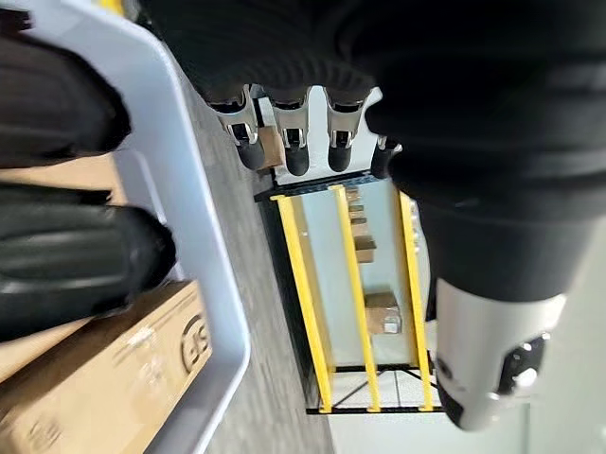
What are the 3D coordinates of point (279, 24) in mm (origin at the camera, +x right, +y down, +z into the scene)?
(-6, -46, 62)

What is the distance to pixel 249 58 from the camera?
77 millimetres

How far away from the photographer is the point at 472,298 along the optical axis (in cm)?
6.1

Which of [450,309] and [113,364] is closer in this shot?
[450,309]

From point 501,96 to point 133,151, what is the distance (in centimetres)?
37.5

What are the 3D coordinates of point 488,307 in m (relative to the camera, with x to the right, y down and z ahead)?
(0.036, 0.013, 0.060)

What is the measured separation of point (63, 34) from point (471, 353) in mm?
344

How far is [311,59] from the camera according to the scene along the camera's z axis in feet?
0.24

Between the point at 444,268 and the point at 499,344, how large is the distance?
1.9 cm

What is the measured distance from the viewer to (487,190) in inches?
1.98

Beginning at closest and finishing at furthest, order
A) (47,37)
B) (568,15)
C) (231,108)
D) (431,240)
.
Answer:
(568,15) → (431,240) → (231,108) → (47,37)

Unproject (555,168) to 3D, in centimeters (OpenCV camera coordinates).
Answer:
(3.8, -1.2, 4.5)

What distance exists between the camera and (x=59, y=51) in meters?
0.24

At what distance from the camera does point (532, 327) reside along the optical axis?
59 millimetres

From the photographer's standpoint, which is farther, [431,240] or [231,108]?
[231,108]

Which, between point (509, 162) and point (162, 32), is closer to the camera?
point (509, 162)

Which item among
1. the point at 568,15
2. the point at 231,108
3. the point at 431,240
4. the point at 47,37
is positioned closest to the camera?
the point at 568,15

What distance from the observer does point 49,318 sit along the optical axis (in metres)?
0.23

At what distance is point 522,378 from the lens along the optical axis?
0.07 metres

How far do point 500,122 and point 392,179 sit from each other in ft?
0.08

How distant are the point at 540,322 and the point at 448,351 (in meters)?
0.02

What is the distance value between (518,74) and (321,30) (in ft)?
0.12

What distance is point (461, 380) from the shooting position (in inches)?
2.79
